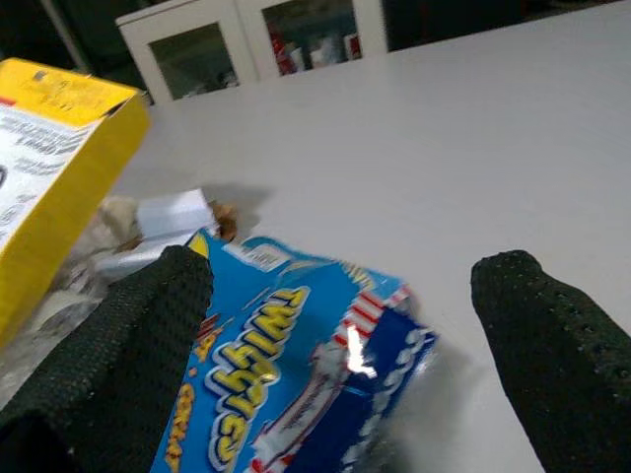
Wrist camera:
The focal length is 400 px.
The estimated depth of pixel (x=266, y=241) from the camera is 24.6 cm.
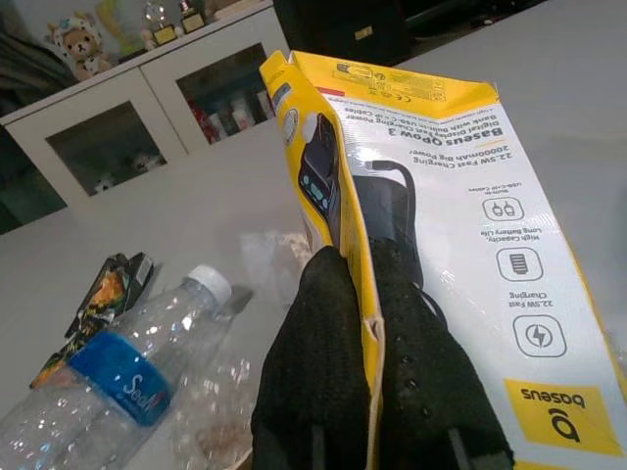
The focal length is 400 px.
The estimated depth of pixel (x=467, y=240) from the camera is 13.1 cm.
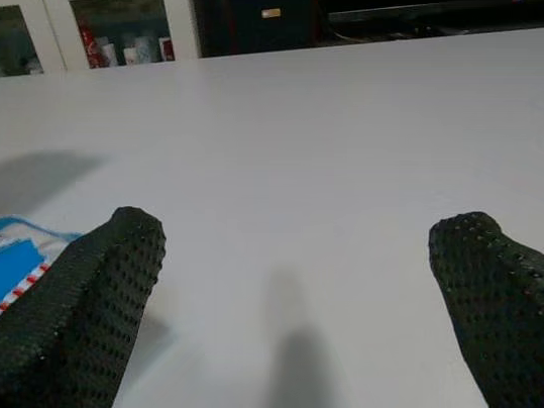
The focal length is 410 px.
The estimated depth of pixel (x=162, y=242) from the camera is 10.0 cm.
